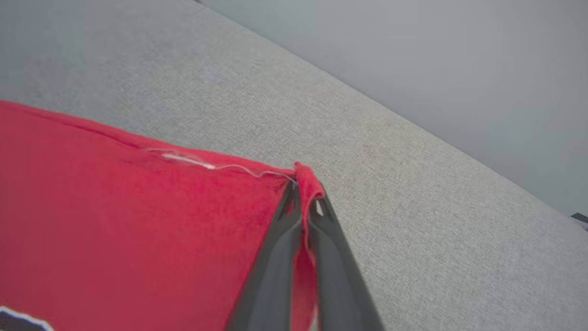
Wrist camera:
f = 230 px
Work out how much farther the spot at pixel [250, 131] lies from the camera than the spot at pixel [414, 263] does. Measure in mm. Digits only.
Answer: 39
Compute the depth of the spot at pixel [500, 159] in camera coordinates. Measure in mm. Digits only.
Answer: 457
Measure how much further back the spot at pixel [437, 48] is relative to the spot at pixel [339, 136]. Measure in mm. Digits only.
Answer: 117
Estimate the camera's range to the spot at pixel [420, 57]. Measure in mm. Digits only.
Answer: 415
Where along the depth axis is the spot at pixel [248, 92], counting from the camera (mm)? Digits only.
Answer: 280
